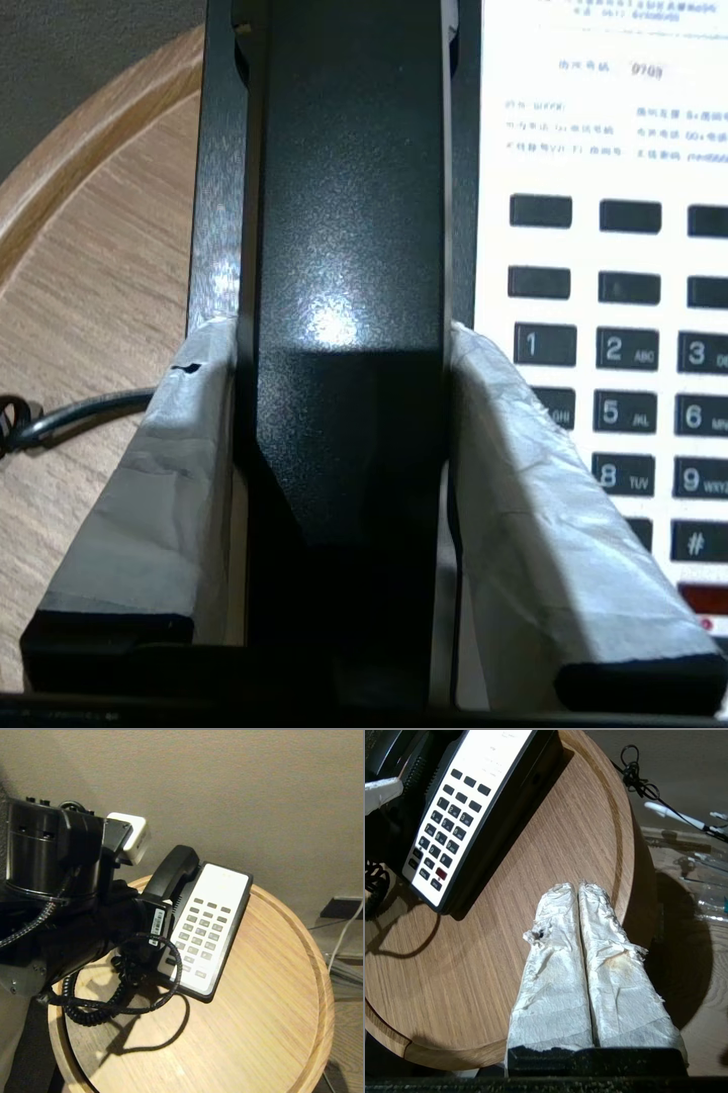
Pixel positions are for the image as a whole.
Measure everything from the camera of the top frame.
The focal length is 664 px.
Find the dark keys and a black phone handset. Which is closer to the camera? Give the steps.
Dark keys: pixel (623, 348), depth ≈ 16.3 cm
Black phone handset: pixel (347, 254), depth ≈ 10.2 cm
Compare the depths: 10.2 < 16.3
Closer: black phone handset
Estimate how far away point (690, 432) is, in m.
0.162
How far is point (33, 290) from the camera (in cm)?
20.9
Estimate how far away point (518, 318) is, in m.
0.164
